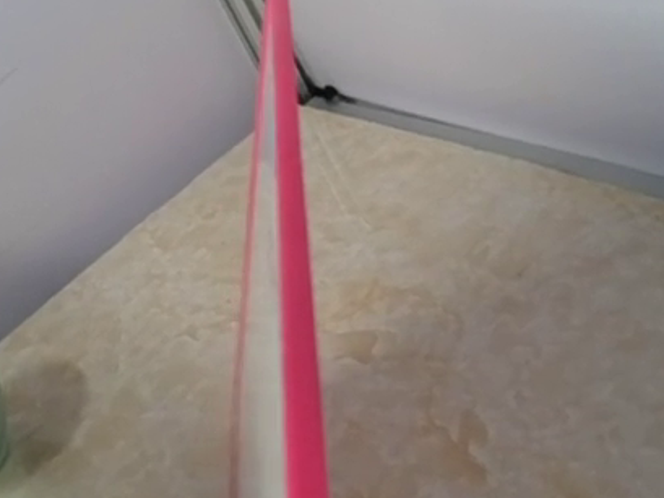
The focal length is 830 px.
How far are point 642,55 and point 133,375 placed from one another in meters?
0.416

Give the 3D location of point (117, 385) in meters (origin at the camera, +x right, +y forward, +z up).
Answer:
(-0.160, 0.600, -0.101)

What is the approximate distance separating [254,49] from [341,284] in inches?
15.05

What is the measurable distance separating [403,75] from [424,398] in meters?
0.350

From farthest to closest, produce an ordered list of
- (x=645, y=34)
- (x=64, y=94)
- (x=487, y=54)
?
(x=64, y=94)
(x=487, y=54)
(x=645, y=34)

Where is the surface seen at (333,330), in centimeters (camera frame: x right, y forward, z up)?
(0.1, 54.6, -5.4)

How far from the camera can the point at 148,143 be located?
0.834m

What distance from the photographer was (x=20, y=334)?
2.359 feet

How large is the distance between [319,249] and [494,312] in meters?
0.171

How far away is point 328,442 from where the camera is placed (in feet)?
1.548

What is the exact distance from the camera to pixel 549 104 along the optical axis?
23.49 inches

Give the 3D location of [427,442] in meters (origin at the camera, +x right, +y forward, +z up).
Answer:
(0.053, 0.443, -0.105)

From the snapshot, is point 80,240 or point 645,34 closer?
point 645,34

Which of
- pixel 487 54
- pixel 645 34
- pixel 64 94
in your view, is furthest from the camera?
pixel 64 94

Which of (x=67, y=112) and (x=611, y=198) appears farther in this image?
(x=67, y=112)

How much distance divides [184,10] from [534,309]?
1.678 ft

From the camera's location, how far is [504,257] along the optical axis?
530 mm

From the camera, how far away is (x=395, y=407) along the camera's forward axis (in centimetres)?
47.1

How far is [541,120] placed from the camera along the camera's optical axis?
61.8 cm

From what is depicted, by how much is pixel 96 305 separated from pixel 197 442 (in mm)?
230

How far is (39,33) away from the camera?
733mm

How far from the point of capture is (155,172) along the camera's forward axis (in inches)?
33.42

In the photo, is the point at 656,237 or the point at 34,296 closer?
the point at 656,237
